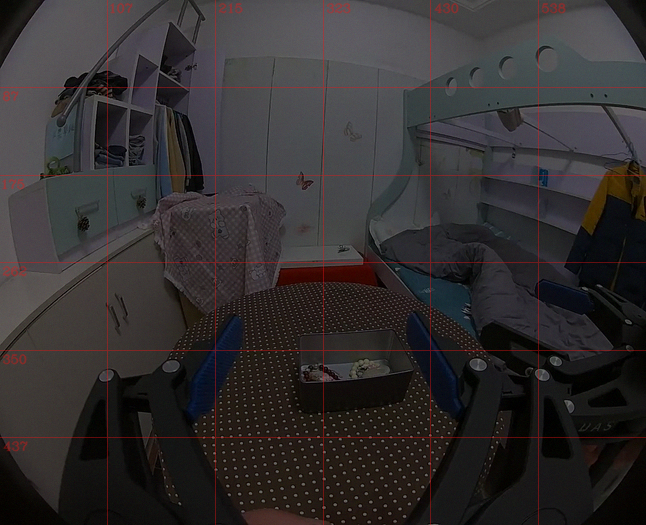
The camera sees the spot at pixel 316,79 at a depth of 1472 millimetres.
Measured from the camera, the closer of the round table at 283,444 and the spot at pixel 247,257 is the round table at 283,444.
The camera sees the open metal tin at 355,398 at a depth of 266 millimetres.
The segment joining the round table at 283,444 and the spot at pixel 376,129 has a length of 1863 millimetres.
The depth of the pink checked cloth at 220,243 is 1036 millimetres.
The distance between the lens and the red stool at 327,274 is 1578 millimetres.
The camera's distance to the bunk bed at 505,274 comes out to 866 millimetres.
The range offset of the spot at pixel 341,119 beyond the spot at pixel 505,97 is 906 millimetres.
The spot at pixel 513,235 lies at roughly 1609 millimetres from the camera.
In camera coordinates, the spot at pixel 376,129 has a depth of 1656 millimetres.
